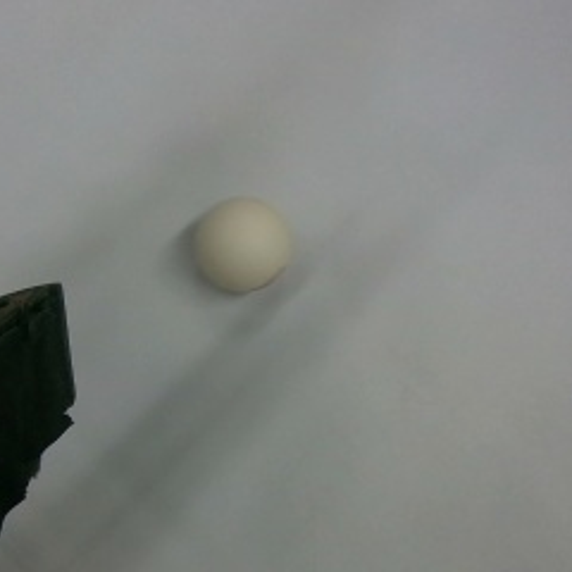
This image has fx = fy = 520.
For the plain ball at 244,232, the width is 39 millimeters.
The plain ball at 244,232 has a depth from the camera of 204 millimeters.
